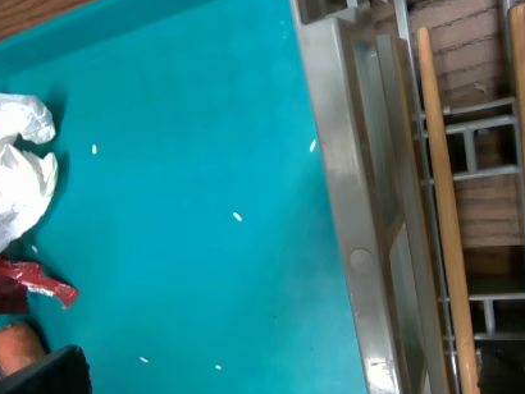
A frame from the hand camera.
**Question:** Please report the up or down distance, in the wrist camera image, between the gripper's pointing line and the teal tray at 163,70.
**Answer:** 0.05 m up in the tool frame.

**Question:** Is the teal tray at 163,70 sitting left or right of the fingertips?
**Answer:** The teal tray at 163,70? left.

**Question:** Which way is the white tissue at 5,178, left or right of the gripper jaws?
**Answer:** Left, as far as I can tell.

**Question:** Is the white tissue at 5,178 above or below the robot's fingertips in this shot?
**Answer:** In the shot, the white tissue at 5,178 is above the robot's fingertips.

